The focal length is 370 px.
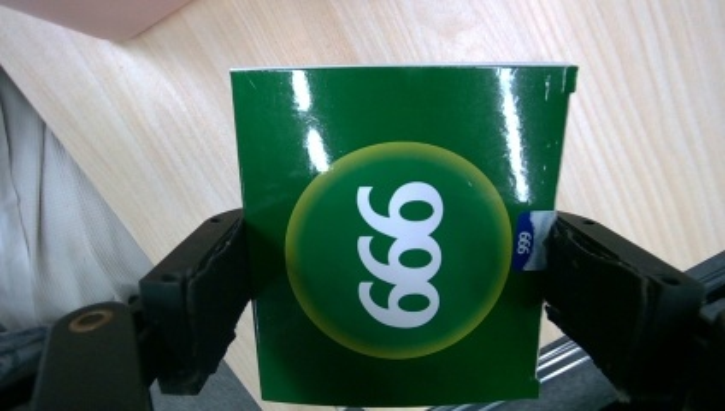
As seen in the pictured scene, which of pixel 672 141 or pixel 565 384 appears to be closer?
pixel 672 141

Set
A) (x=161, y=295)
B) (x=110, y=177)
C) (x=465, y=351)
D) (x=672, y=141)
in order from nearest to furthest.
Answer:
(x=161, y=295)
(x=465, y=351)
(x=110, y=177)
(x=672, y=141)

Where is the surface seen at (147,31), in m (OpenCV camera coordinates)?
(-0.128, -0.103, 0.220)

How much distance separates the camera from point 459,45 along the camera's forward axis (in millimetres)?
235

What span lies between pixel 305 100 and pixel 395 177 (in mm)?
24

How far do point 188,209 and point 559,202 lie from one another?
0.841 ft

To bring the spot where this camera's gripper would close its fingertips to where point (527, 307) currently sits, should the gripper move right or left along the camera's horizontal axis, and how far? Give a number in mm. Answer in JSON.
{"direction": "right", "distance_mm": 29}

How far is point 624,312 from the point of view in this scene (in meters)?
0.065

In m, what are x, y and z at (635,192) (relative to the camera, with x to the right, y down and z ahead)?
(0.198, -0.009, 0.267)

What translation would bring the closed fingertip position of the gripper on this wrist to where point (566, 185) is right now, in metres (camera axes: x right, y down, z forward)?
(0.136, -0.020, 0.149)

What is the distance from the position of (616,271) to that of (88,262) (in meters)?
0.376

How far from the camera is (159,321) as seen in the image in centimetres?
6.4

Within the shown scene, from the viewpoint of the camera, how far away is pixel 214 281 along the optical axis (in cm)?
7.1

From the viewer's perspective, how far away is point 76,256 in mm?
312

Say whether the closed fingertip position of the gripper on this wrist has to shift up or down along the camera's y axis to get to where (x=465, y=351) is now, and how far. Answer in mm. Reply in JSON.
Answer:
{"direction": "down", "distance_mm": 28}

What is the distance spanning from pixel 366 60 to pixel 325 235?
18.0 centimetres

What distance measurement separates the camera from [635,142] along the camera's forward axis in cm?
25.8

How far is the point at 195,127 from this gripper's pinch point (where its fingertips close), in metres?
0.176

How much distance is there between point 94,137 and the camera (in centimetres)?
23.1

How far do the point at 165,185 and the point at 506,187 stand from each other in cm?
22.8

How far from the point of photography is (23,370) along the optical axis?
0.304m

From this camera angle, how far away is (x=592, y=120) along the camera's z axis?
0.827ft

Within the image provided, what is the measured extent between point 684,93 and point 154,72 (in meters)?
0.349

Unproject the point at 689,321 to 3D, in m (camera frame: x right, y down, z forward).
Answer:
(0.054, 0.019, 0.060)

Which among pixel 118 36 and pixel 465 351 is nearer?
pixel 465 351

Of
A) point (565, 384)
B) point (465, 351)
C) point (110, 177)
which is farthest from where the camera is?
point (565, 384)
